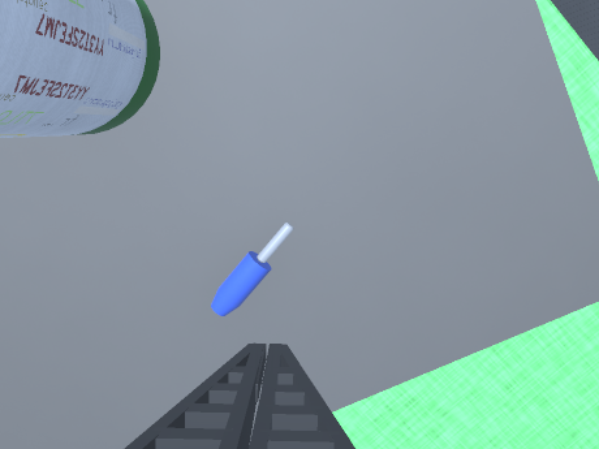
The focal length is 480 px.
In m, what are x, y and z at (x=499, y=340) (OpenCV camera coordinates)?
(0.081, 0.047, 0.193)

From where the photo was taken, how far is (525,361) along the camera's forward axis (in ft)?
0.640

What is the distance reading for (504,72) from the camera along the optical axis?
0.171 meters

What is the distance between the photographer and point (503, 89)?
172 mm

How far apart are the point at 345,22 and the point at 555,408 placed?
17.7cm

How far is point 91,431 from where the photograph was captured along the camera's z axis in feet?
0.669

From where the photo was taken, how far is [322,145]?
17.8cm

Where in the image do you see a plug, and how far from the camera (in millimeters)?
(246, 275), 177 millimeters

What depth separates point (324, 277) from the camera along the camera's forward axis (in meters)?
0.189

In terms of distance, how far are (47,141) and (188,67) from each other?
0.196ft

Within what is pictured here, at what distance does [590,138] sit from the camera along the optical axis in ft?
0.578

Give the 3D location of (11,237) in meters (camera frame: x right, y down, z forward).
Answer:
(-0.111, 0.005, 0.187)

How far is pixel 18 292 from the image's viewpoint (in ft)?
0.630

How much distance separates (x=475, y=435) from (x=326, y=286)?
9.2 cm
